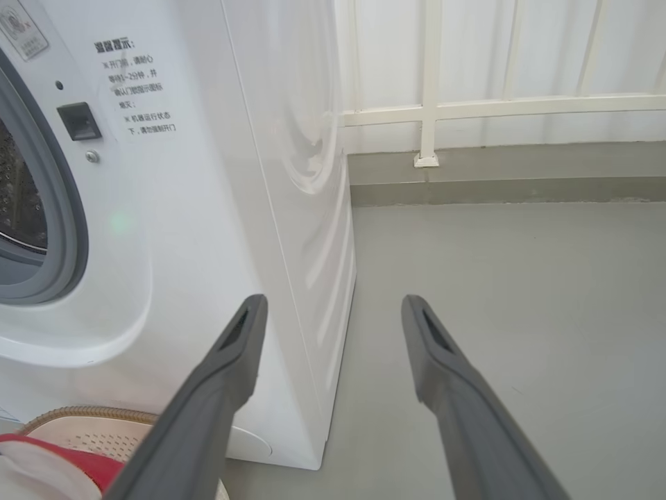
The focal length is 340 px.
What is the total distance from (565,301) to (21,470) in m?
0.873

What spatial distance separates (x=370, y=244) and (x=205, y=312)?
0.712 metres

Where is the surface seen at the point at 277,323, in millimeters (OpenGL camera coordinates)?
(-48, -62, -282)

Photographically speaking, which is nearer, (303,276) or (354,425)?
(303,276)

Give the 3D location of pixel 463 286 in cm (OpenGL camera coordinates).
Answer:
(29.5, -8.3, -77.3)

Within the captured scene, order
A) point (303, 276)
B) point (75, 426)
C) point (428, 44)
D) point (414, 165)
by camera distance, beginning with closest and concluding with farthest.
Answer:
point (303, 276)
point (75, 426)
point (428, 44)
point (414, 165)

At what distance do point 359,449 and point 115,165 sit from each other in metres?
0.479

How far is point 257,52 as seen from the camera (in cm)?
24.5

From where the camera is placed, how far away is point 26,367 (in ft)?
1.287

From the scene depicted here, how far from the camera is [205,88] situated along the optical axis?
18.5 cm

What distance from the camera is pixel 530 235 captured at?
90.4 centimetres

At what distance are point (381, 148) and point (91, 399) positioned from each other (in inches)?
44.68

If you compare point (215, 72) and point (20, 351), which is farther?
point (20, 351)

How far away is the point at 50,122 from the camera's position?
0.223 metres

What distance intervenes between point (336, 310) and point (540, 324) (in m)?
0.409

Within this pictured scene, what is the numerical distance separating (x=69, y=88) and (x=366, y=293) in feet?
2.152

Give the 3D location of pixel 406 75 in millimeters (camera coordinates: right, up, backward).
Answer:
(230, 551, -1118)

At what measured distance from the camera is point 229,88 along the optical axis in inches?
8.19

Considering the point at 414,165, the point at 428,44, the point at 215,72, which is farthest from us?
the point at 414,165

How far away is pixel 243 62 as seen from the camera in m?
0.225

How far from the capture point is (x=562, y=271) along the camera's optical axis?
77.4cm

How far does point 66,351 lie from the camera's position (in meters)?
0.379

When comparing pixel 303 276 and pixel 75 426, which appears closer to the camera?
pixel 303 276
